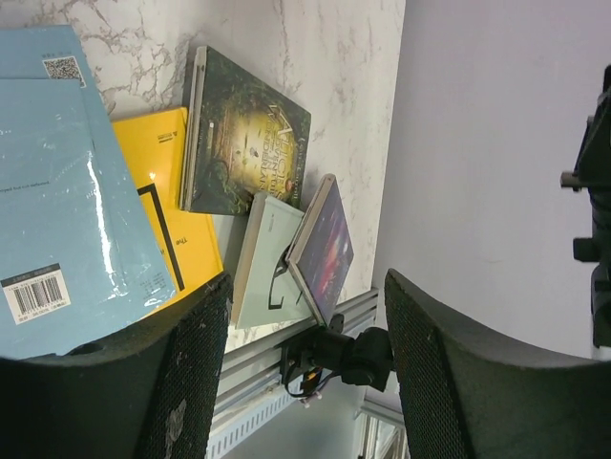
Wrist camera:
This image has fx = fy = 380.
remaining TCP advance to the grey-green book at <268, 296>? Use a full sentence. The grey-green book at <268, 296> lies ahead of the gripper tips, along the gripper axis, by 15cm.
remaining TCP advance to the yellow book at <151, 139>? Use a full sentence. The yellow book at <151, 139> lies ahead of the gripper tips, along the gripper axis, by 18cm.
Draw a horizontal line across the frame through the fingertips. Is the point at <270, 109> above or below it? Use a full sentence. The point at <270, 109> appears above the fingertips in the frame.
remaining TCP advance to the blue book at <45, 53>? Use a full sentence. The blue book at <45, 53> lies ahead of the gripper tips, along the gripper axis, by 15cm.
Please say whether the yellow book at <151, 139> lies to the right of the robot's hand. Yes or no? no
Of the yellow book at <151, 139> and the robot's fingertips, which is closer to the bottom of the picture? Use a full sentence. The robot's fingertips are nearer the bottom of the picture than the yellow book at <151, 139>.
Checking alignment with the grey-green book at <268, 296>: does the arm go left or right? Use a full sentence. With respect to the fingers, the grey-green book at <268, 296> is located on the left.
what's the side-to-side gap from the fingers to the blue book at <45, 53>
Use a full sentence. Centering the tool tip on the blue book at <45, 53> calls for a sideways translation of 16cm left.
